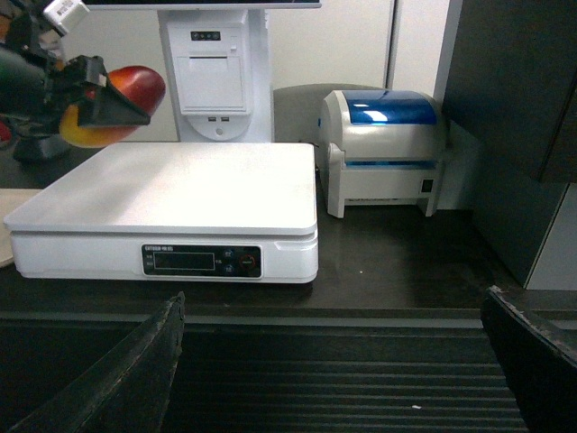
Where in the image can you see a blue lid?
(389,111)

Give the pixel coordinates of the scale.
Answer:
[181,180]

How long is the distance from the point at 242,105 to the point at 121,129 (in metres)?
0.321

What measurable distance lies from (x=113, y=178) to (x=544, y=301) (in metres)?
0.555

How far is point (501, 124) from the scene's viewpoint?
0.366 m

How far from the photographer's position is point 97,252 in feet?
1.309

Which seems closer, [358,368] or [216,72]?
[358,368]

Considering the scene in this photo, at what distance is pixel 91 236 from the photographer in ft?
1.299

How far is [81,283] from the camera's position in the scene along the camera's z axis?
0.431 meters

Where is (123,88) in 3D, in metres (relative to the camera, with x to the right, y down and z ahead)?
(-0.151, -0.120, 0.320)

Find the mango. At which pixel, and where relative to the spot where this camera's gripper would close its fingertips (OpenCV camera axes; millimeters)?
[136, 86], offset (-155, -150, 234)

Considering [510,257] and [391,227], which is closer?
[510,257]

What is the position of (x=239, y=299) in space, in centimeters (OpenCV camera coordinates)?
(-6.3, 8.4, 41.3)

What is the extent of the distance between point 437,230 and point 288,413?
0.335m

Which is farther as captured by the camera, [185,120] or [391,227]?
[185,120]

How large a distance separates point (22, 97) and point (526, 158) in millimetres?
414

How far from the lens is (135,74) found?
337mm

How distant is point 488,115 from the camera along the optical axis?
397 mm

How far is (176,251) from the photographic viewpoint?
0.391m

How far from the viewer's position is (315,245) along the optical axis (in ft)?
1.339
